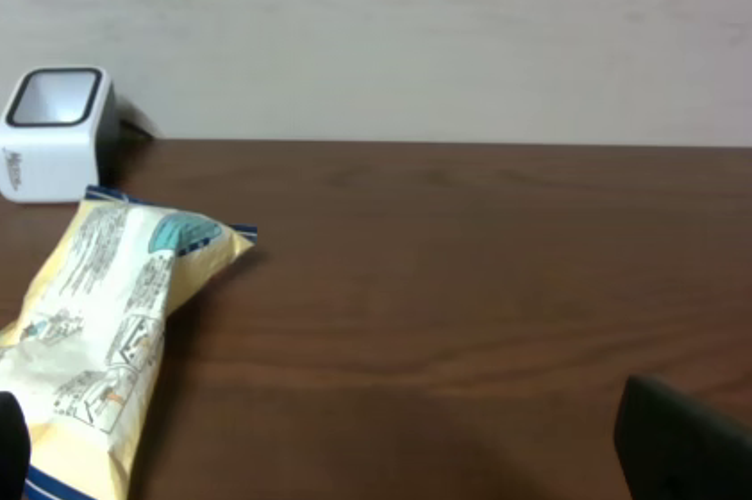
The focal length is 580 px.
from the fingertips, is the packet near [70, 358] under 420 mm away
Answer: Yes.
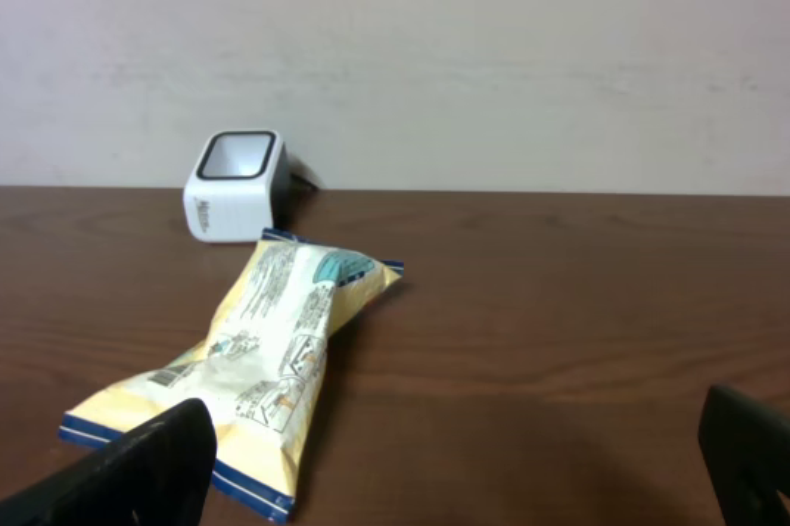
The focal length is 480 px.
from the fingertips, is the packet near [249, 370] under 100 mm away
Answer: No.
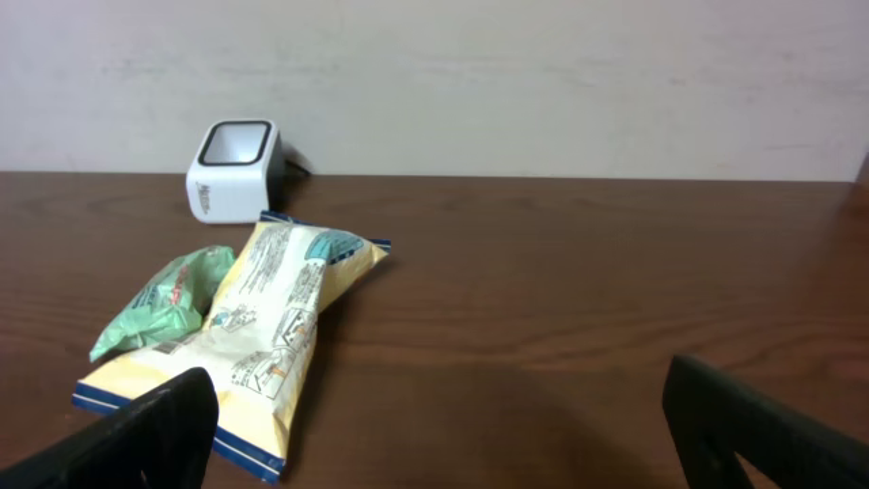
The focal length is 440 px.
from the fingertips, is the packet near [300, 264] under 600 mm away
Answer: Yes.
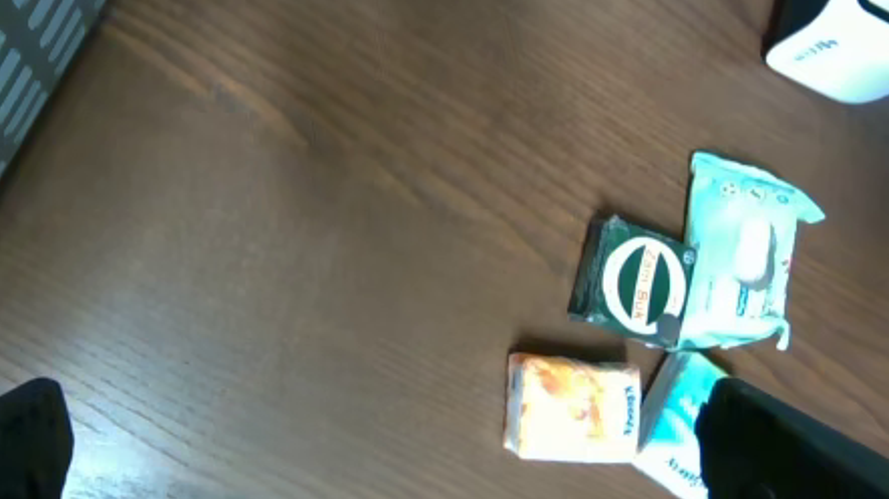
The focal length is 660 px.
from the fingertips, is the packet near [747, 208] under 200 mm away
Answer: No.
